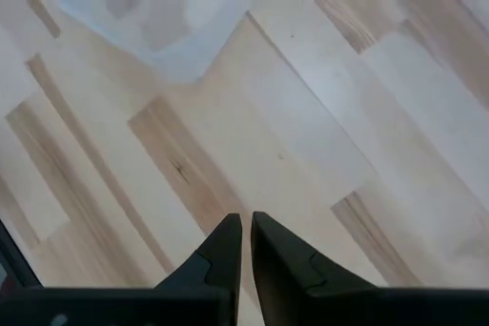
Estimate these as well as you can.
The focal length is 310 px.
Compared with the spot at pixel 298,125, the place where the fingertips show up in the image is lower.
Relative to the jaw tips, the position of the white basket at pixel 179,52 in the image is higher.
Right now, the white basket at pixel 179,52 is 7.5in from the gripper tips.
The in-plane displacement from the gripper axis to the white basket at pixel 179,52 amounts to 1.6in left and 2.4in up.
